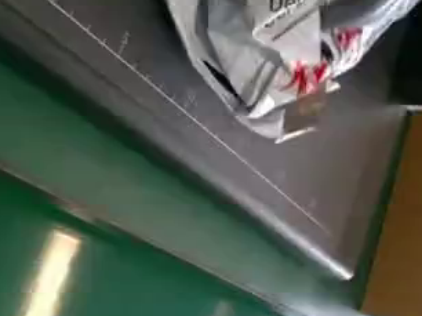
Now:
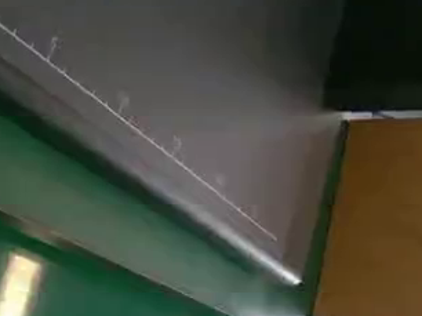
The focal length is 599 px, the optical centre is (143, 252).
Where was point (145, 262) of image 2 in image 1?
[198, 253]
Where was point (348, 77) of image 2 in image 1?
[417, 71]
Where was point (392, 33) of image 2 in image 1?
out of view
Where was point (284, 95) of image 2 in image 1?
[349, 88]
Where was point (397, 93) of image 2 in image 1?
out of view
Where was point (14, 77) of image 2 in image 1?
[85, 74]
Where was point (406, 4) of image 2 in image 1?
out of view
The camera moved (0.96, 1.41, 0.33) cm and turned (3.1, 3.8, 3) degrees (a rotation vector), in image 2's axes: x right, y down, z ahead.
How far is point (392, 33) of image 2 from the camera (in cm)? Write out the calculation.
Same point in image 1: out of view, so can't triangulate
Estimated depth ≈ 46.8 cm
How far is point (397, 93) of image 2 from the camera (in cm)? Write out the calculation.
Same point in image 1: out of view, so can't triangulate
Estimated depth ≈ 46.3 cm
